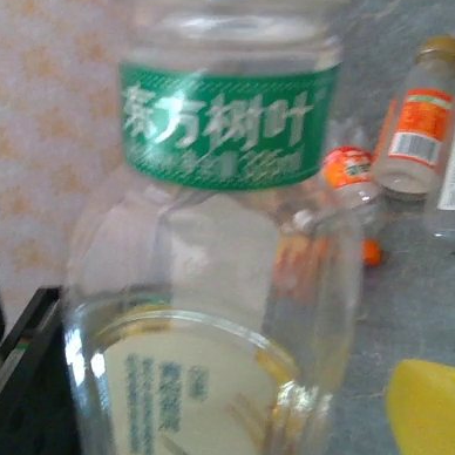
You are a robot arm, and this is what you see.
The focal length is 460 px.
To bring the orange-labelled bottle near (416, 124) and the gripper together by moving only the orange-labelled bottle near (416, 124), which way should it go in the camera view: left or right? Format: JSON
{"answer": "left"}
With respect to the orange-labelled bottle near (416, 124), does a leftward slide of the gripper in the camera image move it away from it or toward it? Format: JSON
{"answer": "away from it"}
